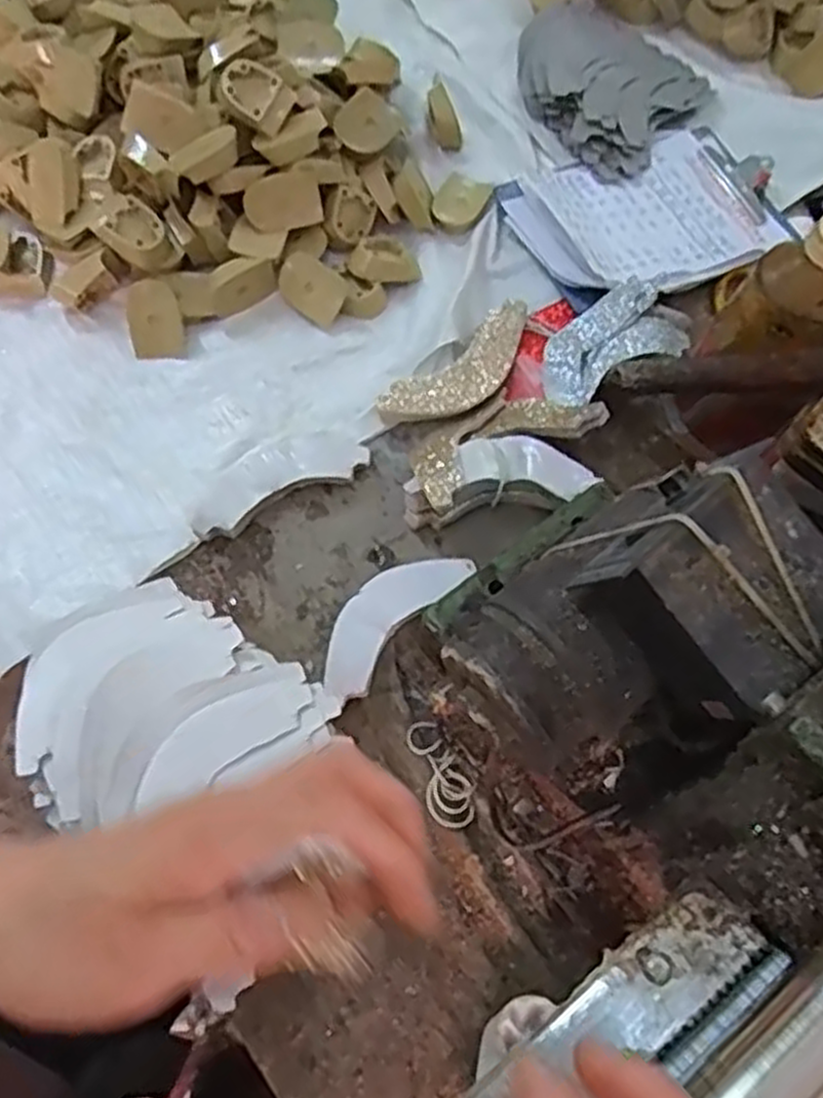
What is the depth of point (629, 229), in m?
0.65
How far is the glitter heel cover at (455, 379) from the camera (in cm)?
61.5
